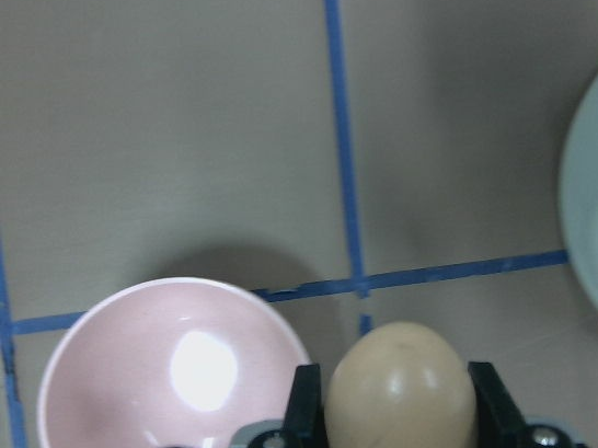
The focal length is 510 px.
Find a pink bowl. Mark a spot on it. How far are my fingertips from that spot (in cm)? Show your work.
Where the fingertips would meet: pixel (392, 395), depth ≈ 16.0 cm
Pink bowl: pixel (179, 362), depth ≈ 34.1 cm
Ahead = object depth - fingertip depth = 34.1 - 16.0 = 18.1 cm
Right of the fingertips ≈ -13.0 cm
Down from the fingertips ≈ 4.2 cm
Total distance = sqrt(ahead^2 + right^2 + down^2) = sqrt(18.1^2 + (-13.0)^2 + 4.2^2) = 22.7 cm
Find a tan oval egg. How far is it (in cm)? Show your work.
Location: (400, 411)
Opposite edges: (328, 398), (474, 398)
Span in the image = 474 - 328 = 146 px
True span ≈ 4.1 cm
Distance = focal length * true span / span in the image = 510 * 4.1 / 146 = 14.3 cm
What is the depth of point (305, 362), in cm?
31.0
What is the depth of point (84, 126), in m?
0.349
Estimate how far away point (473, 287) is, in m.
0.371
